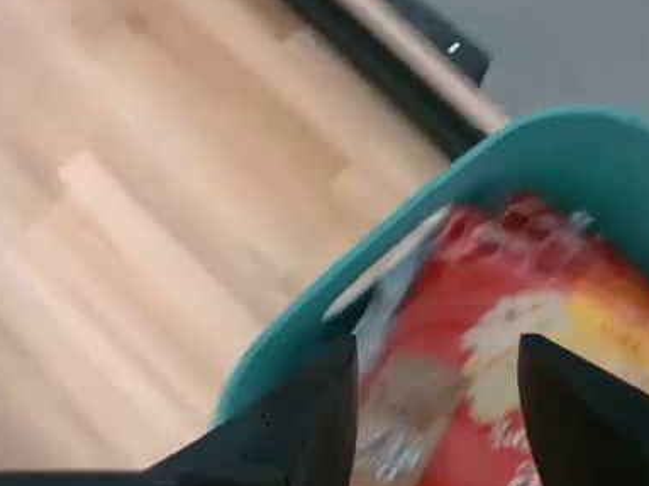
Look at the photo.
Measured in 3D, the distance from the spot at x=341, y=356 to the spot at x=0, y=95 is 30.9 cm.
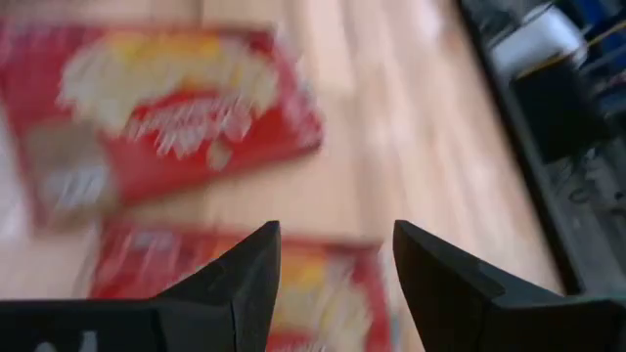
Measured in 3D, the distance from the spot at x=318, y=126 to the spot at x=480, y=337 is 17.1 cm.
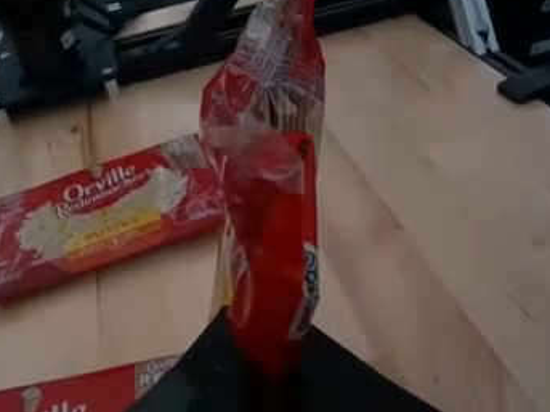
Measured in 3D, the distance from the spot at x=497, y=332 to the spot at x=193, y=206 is 18.3 cm.
